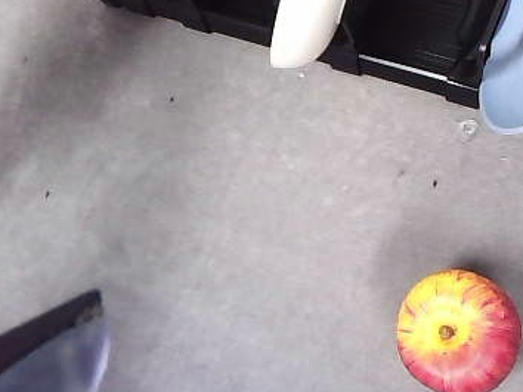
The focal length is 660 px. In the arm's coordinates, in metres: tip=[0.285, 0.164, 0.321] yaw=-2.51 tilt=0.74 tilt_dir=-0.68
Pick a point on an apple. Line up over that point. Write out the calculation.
Apple: pixel (458, 332)
Going straight down, the gripper lands at: (447, 383)
Gap right in the picture ≈ 0.012 m
Gap up in the picture ≈ 0.023 m
Picture right, in the arm's axes = (cos(yaw), sin(yaw)) = (cos(-2.51), sin(-2.51)) = (-0.807, -0.590)
Picture up, in the arm's axes = (-sin(yaw), cos(yaw)) = (0.590, -0.807)
Move = gap right * picture right + gap up * picture up = 0.012 * (-0.807, -0.590) + 0.023 * (0.590, -0.807) = (0.004, -0.026) m
Goal = tip + move = (0.285, 0.164) + (0.004, -0.026) = (0.289, 0.138) m
Distance to move = sqrt(0.004^2 + (-0.026)^2) = 0.026 m
Lined up to begin with (within 0.02 m)? 0.026 >= 0.02, so no
